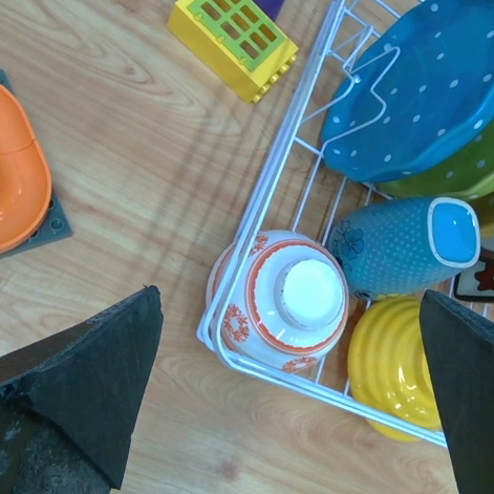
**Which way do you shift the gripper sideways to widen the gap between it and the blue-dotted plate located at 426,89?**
left

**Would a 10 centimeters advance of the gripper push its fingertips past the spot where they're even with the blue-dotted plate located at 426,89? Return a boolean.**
False

